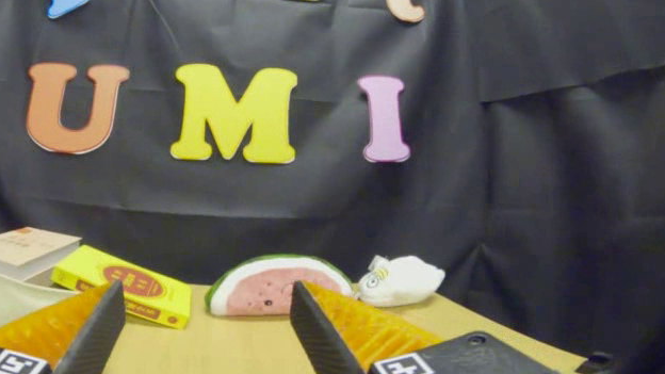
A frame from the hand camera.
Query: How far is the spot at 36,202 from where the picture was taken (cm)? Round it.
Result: Approx. 72 cm.
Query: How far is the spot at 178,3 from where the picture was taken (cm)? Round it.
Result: Approx. 83 cm.
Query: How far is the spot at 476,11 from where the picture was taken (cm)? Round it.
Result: Approx. 110 cm.
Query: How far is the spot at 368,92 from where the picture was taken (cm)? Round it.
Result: Approx. 105 cm.
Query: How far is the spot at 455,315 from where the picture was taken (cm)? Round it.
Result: Approx. 69 cm.
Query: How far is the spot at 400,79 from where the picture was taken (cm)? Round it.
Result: Approx. 108 cm.
